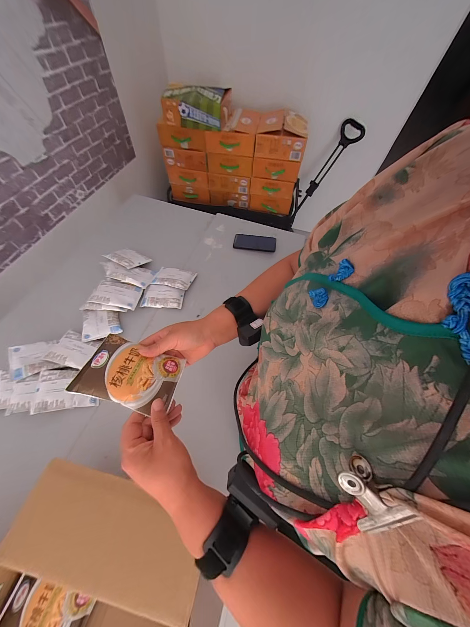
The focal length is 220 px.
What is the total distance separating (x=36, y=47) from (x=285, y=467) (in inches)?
54.51

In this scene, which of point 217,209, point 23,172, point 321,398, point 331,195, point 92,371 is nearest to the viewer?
point 321,398

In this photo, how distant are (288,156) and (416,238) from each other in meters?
1.257

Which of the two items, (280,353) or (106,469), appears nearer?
(280,353)

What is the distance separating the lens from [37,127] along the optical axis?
805mm

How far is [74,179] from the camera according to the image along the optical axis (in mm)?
992

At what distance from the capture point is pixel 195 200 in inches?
59.59

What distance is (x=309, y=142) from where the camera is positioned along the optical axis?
1303mm

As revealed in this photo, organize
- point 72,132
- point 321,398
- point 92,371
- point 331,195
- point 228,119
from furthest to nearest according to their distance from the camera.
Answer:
point 331,195
point 228,119
point 72,132
point 92,371
point 321,398

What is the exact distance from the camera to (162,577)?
319mm

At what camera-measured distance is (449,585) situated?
0.104 metres

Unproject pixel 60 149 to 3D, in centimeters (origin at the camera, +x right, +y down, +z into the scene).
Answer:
(-72.5, -68.0, 89.8)

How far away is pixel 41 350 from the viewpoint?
0.553 metres

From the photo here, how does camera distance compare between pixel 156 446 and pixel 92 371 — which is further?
pixel 92 371

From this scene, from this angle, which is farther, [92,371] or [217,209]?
[217,209]

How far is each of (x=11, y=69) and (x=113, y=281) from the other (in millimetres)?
758

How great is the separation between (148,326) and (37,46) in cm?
104.5

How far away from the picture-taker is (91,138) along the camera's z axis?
3.358 feet

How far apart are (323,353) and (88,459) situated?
0.563m

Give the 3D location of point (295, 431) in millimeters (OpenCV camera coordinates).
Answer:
(55, 109, 200)

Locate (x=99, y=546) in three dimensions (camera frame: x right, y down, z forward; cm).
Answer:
(-20.6, 35.4, 32.9)

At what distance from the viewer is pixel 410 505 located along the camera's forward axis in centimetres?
12.0

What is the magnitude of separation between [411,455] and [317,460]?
7.1 cm
